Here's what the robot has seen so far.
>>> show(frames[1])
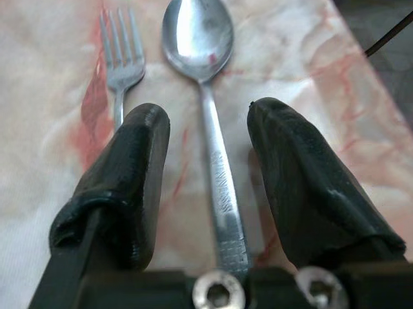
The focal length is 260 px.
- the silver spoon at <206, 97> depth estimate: 5 inches.
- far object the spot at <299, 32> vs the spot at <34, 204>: The spot at <299, 32>.
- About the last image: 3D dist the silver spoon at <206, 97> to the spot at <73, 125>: 3 inches.
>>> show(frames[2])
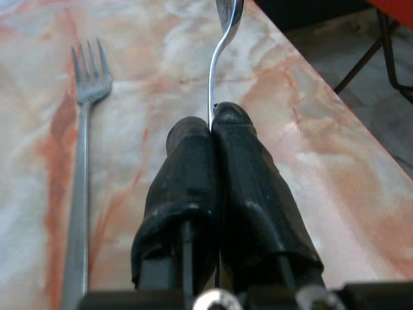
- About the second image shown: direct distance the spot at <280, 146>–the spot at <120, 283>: 4 inches.
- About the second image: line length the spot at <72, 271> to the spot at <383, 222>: 5 inches.
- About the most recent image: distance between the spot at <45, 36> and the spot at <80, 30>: 2 inches.
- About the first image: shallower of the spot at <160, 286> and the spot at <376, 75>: The spot at <160, 286>.
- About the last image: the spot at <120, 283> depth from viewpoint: 4 inches.
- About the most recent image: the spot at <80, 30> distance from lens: 11 inches.
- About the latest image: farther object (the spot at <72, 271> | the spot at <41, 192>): The spot at <41, 192>.
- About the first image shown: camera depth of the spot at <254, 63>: 6 inches.
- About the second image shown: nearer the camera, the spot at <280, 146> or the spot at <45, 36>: The spot at <280, 146>.
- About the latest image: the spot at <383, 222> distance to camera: 4 inches.
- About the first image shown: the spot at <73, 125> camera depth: 6 inches.
